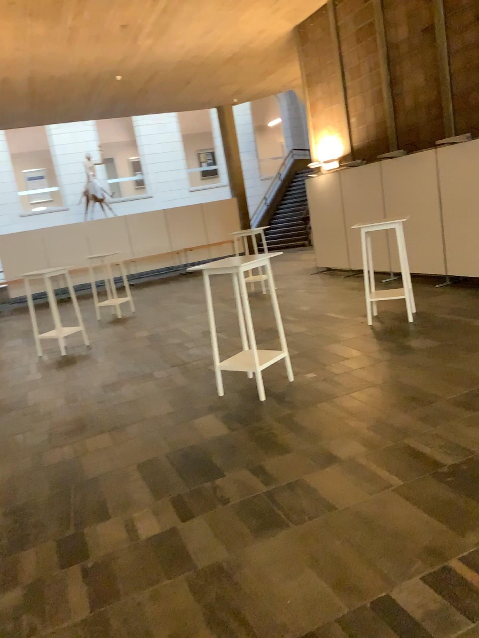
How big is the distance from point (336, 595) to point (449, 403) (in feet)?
6.52

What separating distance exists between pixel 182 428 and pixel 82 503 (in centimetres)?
105

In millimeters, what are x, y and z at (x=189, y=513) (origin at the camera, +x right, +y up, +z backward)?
(-268, -1110, -2924)

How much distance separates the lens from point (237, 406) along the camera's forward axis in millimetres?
4391

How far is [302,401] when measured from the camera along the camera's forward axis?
4.24m

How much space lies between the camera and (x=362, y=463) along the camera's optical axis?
314 cm

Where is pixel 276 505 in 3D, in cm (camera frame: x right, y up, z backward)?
(21, -104, -286)

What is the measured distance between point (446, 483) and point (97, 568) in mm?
1825

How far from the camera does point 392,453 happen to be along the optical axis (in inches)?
126

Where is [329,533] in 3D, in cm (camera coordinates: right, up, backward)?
(44, -106, -255)

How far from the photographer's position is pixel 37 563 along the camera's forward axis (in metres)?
2.73

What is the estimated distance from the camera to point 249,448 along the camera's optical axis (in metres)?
3.59

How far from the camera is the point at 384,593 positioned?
2.12 meters

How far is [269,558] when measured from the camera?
2445 millimetres

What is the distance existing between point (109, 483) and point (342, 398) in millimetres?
1847

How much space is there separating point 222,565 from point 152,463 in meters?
1.26

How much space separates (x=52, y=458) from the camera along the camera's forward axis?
3949 mm
